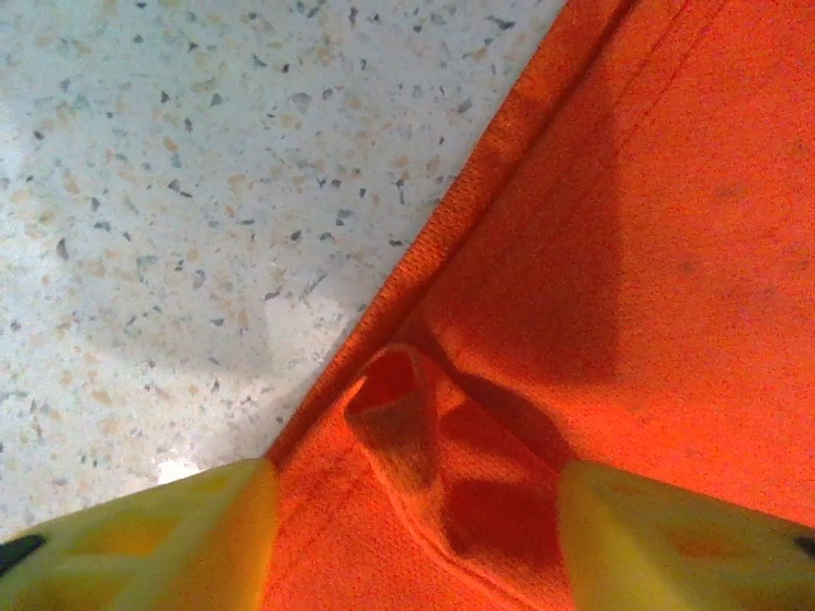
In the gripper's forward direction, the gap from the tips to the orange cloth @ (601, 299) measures 3cm.
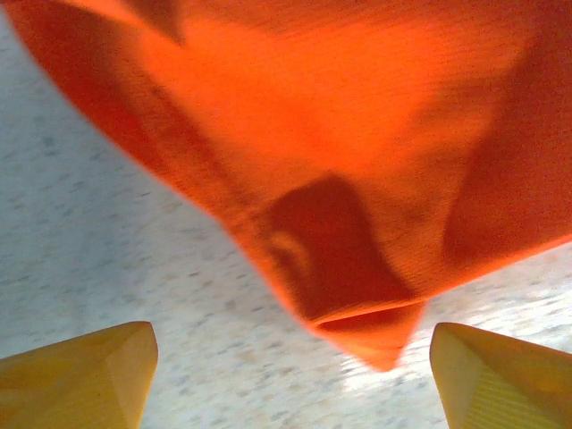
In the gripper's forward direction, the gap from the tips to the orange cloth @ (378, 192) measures 5cm.
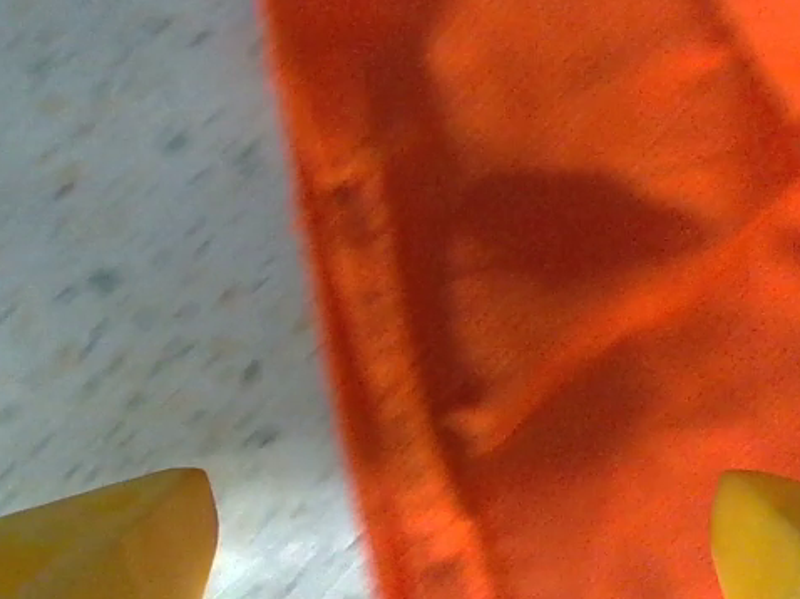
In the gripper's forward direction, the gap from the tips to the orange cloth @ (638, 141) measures 4cm.
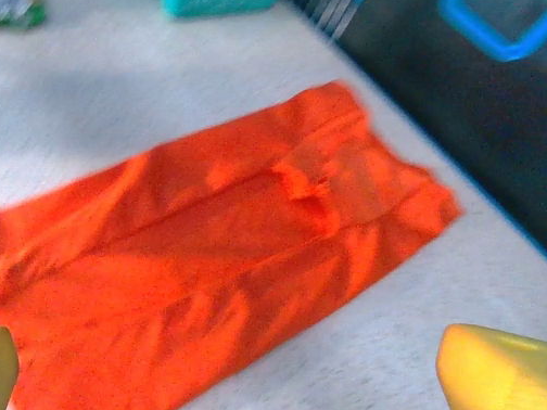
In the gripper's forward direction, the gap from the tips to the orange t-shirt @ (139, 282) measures 26cm.
